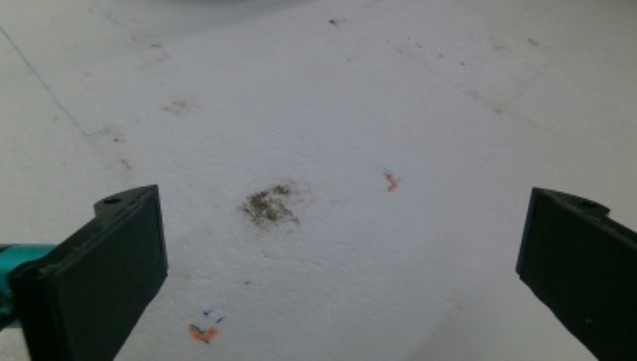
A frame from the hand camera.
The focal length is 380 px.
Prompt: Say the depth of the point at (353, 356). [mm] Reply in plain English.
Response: It's about 120 mm away.

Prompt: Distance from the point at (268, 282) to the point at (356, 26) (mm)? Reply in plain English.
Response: My estimate is 193 mm.

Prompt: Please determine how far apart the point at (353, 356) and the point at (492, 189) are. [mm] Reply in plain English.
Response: Somewhere around 104 mm.

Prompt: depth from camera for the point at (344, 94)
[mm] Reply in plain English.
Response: 207 mm from the camera.

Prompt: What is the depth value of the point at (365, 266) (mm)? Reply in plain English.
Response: 142 mm or so.

